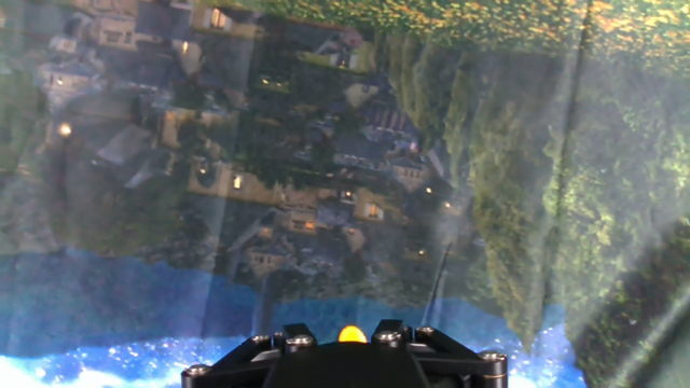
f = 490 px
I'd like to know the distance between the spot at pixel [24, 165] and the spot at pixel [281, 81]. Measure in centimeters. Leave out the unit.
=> 16.2
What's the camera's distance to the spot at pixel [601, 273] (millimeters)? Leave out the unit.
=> 306
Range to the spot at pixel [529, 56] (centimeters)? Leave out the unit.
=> 30.6
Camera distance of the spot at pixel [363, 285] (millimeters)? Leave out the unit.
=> 300
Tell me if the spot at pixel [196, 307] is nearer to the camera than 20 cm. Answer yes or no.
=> no
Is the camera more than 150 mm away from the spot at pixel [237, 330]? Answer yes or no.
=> yes
